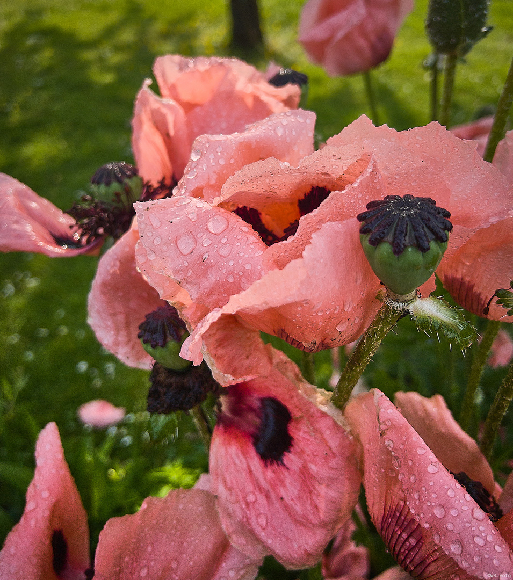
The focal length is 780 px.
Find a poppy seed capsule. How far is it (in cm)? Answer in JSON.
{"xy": [404, 239], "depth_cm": 20.4}
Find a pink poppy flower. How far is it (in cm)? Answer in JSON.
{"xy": [281, 465], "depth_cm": 26.1}
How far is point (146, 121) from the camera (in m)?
0.301
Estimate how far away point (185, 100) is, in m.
0.308
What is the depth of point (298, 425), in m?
0.257
